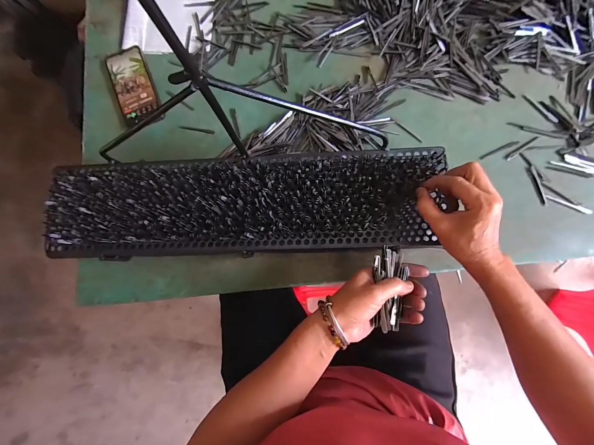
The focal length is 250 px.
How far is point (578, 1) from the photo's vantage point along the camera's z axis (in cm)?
43.1

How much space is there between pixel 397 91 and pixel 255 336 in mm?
574

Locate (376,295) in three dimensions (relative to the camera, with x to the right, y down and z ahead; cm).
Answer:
(8.8, 8.2, 28.2)

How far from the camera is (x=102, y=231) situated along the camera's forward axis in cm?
36.9

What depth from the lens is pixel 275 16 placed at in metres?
0.499

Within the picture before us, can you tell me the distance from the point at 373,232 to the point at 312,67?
0.340 meters

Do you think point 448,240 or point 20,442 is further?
point 20,442

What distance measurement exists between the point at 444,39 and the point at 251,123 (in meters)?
0.378

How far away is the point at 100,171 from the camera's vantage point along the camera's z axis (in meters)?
0.388

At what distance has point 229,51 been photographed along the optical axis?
498 mm

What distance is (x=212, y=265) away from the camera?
0.434 meters

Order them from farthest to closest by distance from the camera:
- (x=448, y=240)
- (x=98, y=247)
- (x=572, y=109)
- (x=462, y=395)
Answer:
(x=462, y=395)
(x=572, y=109)
(x=98, y=247)
(x=448, y=240)

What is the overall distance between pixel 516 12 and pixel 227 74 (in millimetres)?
522

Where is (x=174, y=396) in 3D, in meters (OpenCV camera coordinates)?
(-0.505, 0.718, 1.042)

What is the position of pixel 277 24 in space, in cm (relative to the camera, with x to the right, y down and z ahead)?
(-3.8, -38.5, 49.1)

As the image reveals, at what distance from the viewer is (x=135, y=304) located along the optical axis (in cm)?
101.1

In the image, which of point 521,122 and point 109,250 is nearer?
point 109,250

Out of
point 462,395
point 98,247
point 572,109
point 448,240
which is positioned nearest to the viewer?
point 448,240

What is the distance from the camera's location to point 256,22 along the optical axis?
0.500 meters

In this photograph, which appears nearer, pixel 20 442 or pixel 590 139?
pixel 590 139

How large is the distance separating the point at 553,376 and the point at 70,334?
4.525 ft

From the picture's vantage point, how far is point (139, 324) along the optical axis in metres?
1.023

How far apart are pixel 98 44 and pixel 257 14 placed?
33.0 cm
